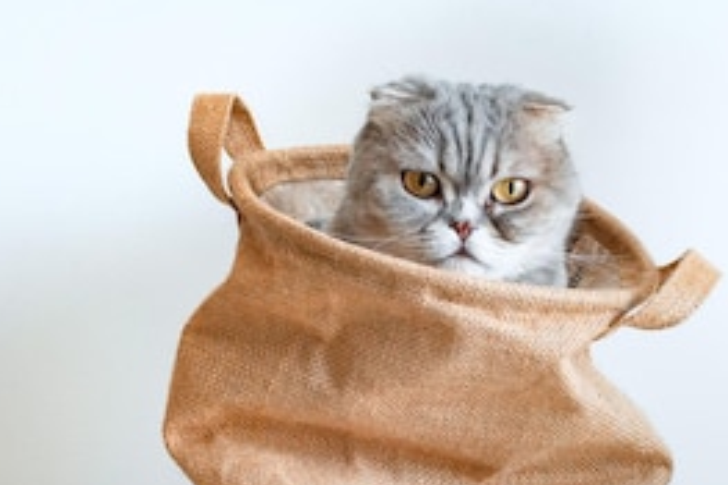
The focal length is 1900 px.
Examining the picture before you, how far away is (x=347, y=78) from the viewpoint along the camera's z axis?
169 centimetres

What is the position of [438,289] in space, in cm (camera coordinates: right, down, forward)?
(5, 3, 123)

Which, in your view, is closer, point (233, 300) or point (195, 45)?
point (233, 300)

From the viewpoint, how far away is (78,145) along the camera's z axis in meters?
1.67

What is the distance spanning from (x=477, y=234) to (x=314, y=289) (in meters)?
0.17

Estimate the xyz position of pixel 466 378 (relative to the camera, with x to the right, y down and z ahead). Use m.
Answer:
(0.07, 0.09, 1.26)

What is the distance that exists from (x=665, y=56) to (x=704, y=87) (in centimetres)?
4

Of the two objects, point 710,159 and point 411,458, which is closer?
point 411,458

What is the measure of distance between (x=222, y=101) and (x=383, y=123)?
124 millimetres

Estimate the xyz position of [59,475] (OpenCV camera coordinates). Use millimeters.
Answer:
(-269, 205, 1683)

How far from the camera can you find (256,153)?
142 centimetres

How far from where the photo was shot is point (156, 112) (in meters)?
1.68

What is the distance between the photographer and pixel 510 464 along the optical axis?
1.30 metres

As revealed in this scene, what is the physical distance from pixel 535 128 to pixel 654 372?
36 centimetres

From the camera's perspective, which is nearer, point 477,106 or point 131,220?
point 477,106

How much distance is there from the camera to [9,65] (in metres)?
1.67

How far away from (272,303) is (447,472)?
0.56ft

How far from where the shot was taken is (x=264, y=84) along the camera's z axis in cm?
168

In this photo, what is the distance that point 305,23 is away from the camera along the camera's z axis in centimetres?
169

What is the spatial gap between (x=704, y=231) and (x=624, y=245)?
29 cm

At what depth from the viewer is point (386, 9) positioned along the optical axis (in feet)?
5.54
